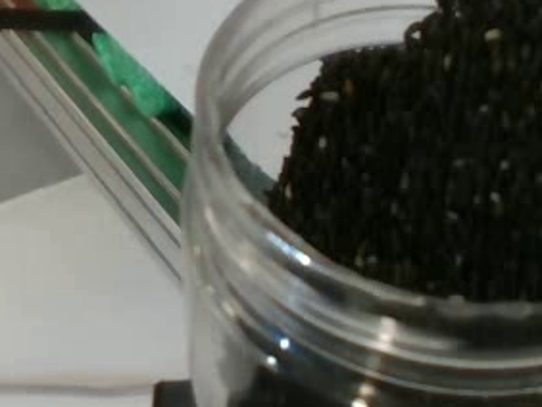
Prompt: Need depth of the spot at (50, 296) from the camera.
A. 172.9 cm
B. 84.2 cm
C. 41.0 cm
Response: B.

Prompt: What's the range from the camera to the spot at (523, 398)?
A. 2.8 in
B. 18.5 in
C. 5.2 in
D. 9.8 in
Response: C.

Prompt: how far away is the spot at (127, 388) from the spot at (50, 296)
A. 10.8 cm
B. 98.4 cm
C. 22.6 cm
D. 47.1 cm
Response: A.

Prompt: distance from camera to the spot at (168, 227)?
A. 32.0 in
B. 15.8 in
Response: A.

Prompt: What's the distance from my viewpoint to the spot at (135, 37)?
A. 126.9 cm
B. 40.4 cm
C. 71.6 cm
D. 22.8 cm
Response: C.

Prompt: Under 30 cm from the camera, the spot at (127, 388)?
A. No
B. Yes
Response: A.

